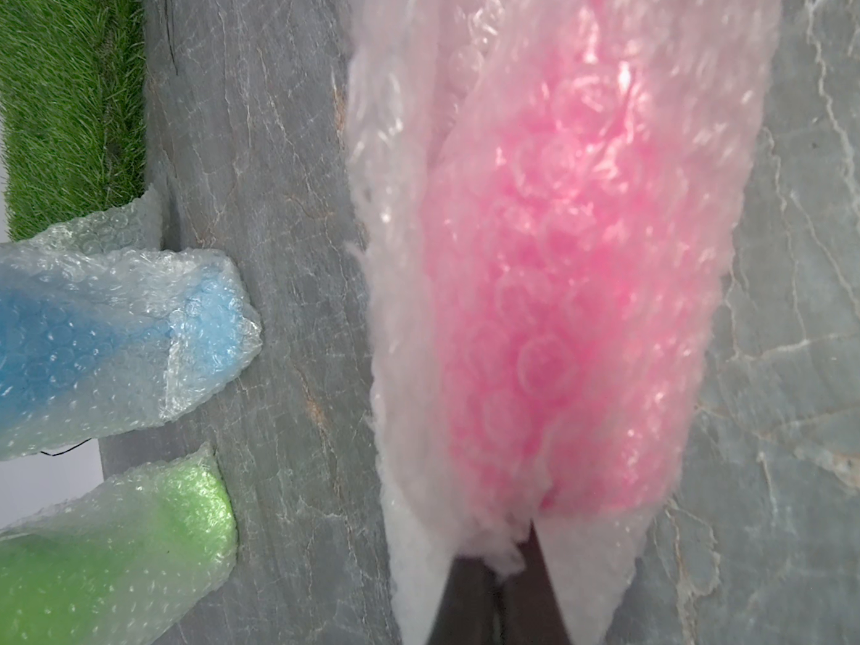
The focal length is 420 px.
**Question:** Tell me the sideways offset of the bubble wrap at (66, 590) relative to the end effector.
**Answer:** Left by 9.0 inches.

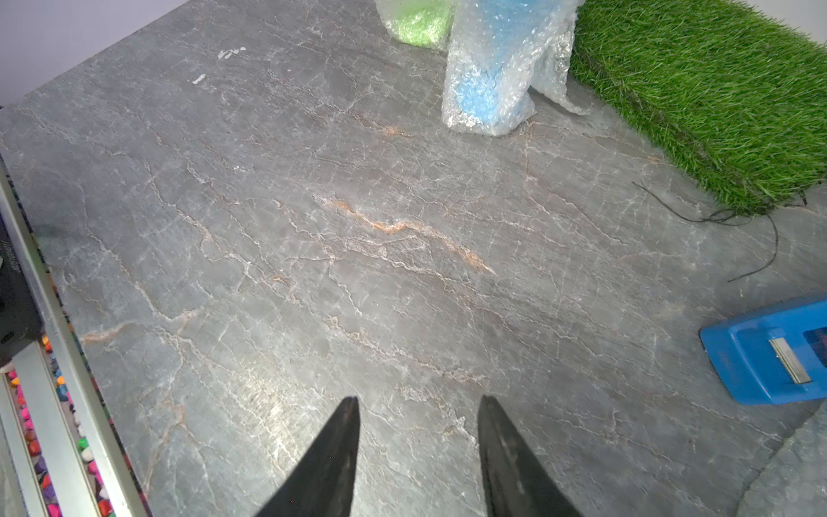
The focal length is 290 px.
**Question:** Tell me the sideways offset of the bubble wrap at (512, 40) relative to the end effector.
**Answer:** Right by 3.0 inches.

